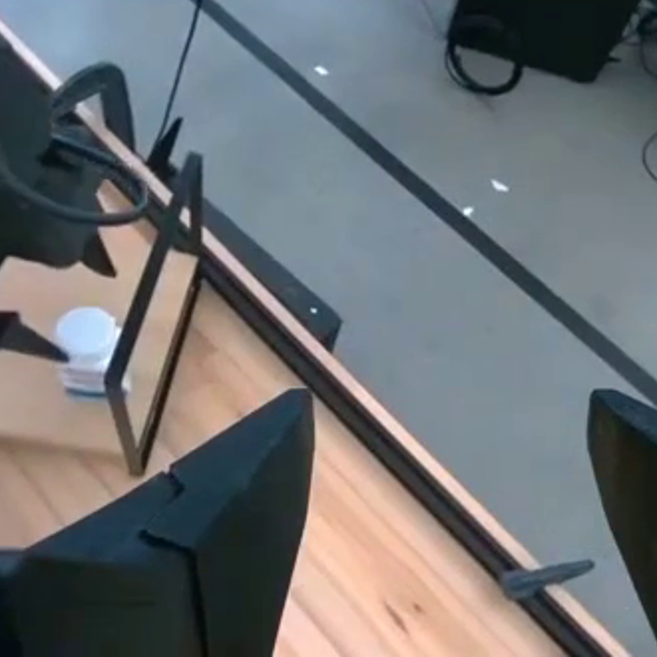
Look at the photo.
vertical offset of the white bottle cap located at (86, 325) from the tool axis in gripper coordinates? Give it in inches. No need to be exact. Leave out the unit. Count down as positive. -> 5
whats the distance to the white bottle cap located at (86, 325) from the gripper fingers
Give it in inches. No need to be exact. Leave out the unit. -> 17
